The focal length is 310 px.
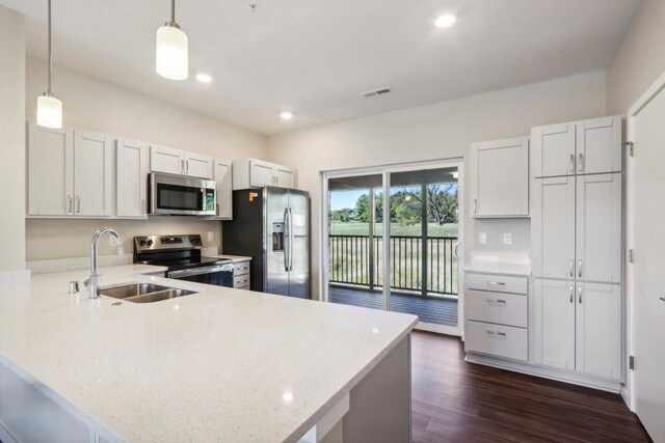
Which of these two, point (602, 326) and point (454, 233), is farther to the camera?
point (454, 233)

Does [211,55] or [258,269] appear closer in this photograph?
[211,55]

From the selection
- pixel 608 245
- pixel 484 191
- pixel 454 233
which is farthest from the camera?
pixel 454 233

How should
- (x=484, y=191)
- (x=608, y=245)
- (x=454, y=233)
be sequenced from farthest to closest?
(x=454, y=233) → (x=484, y=191) → (x=608, y=245)

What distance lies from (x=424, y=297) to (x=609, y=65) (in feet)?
10.4

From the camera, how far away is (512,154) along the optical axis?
123 inches

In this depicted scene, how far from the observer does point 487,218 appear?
3475 mm

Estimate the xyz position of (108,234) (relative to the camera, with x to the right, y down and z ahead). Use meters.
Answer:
(-2.29, 0.14, 3.19)

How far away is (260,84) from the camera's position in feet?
10.9

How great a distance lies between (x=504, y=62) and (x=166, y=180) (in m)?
3.59

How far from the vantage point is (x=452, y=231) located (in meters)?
3.89

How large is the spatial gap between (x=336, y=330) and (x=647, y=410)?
224 centimetres

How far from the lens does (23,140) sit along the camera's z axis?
2.24 meters

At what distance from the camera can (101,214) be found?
9.70ft

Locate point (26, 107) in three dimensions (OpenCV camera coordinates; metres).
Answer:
(-2.67, -1.00, 2.73)

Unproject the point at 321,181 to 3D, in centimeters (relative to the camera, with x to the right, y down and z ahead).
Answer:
(-17, -62, 477)

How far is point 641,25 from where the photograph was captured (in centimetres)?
214

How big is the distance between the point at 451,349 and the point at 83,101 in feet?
15.0

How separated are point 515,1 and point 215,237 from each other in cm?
404

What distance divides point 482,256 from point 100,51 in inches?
166

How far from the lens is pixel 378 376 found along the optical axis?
1.28 meters

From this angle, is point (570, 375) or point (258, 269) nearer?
point (570, 375)

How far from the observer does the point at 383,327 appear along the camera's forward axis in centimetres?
131
